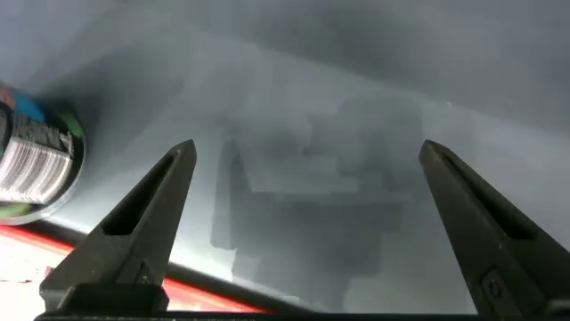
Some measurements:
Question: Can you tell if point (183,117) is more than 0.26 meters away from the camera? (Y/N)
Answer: N

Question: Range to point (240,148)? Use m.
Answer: ~0.171 meters

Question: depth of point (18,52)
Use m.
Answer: ~0.179 meters

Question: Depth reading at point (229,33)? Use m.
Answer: ~0.188 meters

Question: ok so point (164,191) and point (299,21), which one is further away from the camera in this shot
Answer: point (299,21)

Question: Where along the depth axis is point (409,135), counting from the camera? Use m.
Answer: ~0.177 meters

